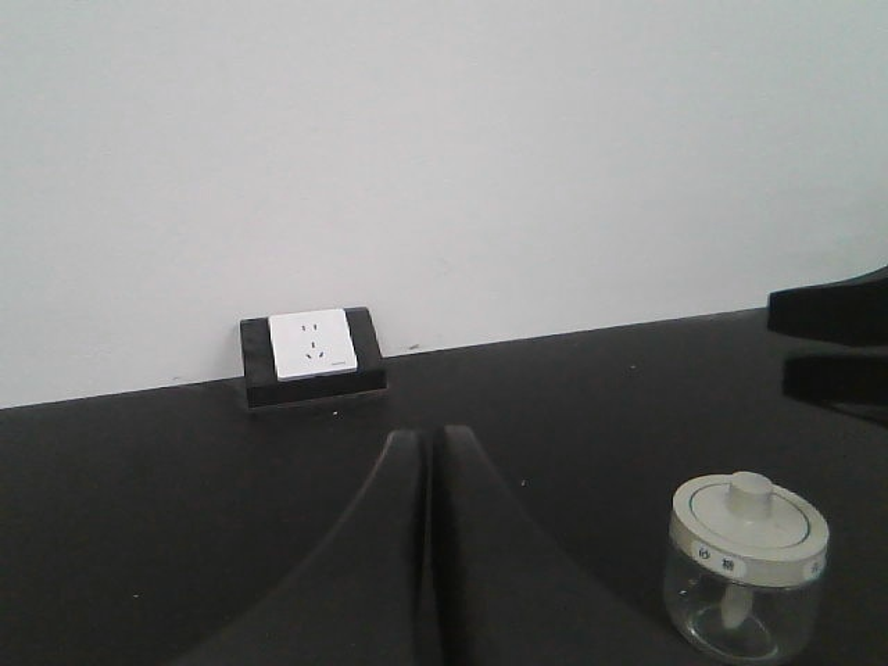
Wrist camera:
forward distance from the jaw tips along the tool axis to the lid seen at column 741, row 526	20.1 centimeters.
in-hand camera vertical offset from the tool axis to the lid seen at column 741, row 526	Down by 18.0 centimeters.
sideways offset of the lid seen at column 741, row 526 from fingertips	Right by 17.3 centimeters.
